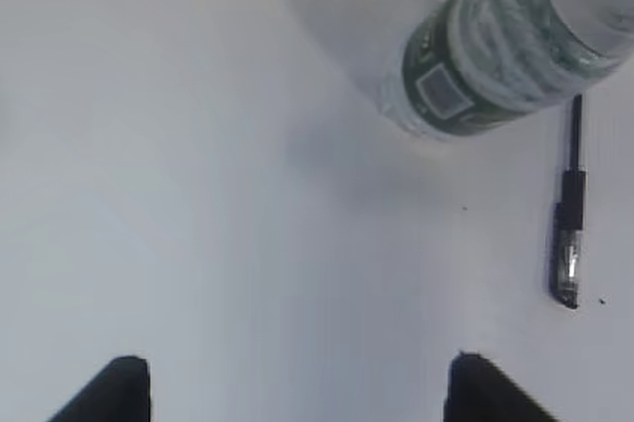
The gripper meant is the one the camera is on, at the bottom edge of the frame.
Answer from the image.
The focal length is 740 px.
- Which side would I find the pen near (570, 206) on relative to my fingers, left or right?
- The answer is right.
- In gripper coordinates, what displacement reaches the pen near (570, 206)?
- Move the gripper 13.7 cm right, 5.5 cm down and 24.4 cm forward.
